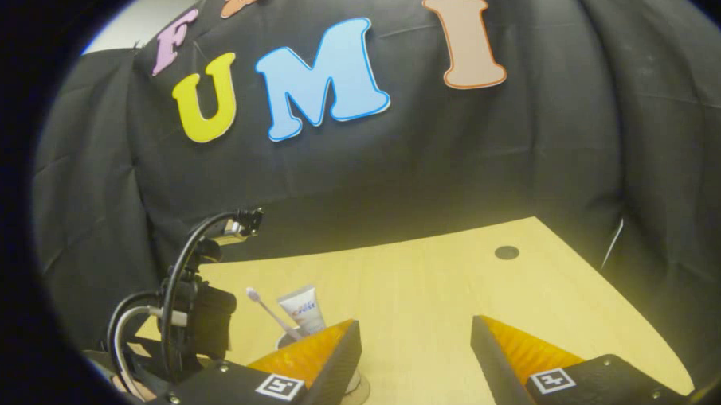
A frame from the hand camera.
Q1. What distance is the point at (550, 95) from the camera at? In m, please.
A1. That's 0.416 m.

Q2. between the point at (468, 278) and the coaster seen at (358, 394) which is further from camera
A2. Looks like the point at (468, 278).

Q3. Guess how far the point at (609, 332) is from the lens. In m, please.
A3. I'd estimate 0.172 m.

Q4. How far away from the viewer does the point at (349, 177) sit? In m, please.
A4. Roughly 0.650 m.

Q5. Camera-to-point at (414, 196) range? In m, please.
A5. It's roughly 0.622 m from the lens.

